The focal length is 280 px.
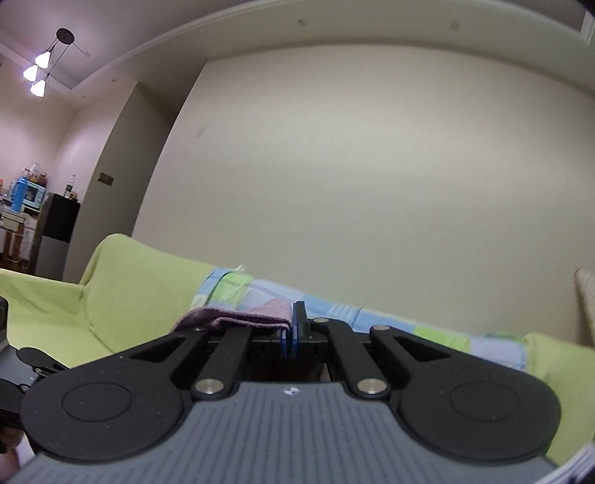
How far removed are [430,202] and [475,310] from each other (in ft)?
1.443

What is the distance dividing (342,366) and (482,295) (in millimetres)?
1001

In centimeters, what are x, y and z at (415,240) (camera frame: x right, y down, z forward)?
(44.7, -2.0, 94.6)

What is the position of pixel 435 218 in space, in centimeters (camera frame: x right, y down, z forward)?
(53.6, -10.4, 94.5)

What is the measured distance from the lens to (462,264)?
864 mm

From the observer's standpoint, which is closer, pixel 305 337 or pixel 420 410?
pixel 420 410

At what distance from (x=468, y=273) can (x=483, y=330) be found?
0.697 ft

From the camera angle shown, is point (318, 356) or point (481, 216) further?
point (481, 216)

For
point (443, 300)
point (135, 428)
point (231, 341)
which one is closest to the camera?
point (135, 428)

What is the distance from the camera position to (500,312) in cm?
76.6

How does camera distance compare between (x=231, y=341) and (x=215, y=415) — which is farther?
(x=231, y=341)

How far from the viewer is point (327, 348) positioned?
0.092 m

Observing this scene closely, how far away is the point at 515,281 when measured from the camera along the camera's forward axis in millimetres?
774

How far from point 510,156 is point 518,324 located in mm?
717

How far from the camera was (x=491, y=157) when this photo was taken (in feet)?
3.058

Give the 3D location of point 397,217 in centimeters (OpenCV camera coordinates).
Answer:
(39.6, -10.8, 99.6)

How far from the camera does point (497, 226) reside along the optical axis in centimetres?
85.4

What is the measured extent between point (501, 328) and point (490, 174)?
2.026 ft

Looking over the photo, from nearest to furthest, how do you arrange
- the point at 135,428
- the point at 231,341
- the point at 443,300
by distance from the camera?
1. the point at 135,428
2. the point at 231,341
3. the point at 443,300

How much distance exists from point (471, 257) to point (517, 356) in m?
0.462

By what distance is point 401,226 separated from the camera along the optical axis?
980 millimetres

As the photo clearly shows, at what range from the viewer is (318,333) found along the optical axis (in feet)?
0.334

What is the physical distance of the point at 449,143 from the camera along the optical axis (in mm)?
1012
